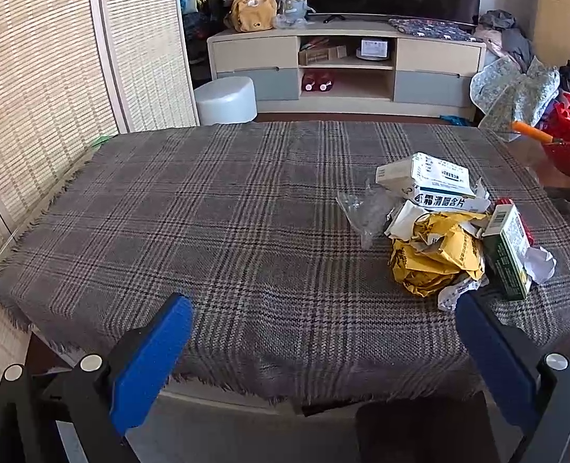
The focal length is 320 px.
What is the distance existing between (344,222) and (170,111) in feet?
3.21

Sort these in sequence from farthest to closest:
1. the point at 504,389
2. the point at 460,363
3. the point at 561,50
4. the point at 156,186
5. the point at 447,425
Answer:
the point at 561,50 → the point at 156,186 → the point at 447,425 → the point at 460,363 → the point at 504,389

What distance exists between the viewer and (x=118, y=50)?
0.77 metres

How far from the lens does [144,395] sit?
0.08 m

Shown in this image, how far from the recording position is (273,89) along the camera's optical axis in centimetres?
162.3

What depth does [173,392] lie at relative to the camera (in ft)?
2.06

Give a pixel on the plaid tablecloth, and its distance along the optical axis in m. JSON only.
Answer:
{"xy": [231, 233], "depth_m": 0.445}

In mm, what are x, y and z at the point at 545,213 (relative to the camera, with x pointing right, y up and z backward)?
(421, 20, -401)

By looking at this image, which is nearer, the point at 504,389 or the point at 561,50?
the point at 504,389

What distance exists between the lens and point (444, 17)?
146.7 cm

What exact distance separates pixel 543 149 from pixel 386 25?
4.344 ft

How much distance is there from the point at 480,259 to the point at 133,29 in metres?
1.10

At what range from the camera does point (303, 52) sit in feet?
4.92

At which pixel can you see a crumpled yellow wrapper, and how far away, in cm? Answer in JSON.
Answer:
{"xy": [436, 257], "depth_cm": 28.0}

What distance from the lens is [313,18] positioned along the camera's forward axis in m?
1.61

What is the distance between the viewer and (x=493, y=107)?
4.399 ft

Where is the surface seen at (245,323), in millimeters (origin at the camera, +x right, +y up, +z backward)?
(-44, -100, -339)

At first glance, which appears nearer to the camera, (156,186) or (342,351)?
(342,351)

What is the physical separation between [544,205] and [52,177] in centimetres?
114.8
